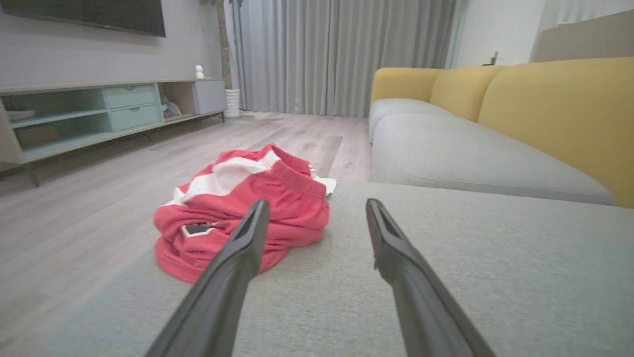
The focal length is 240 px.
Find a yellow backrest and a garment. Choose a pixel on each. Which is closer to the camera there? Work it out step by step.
Yellow backrest: pixel (557, 103), depth ~ 85.0 cm
Garment: pixel (249, 176), depth ~ 26.5 cm
Comparison: 26.5 < 85.0
Closer: garment
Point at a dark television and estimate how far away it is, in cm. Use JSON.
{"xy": [126, 15], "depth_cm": 180.8}
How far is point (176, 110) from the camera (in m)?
2.353
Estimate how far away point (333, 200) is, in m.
0.397
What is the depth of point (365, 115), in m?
3.607
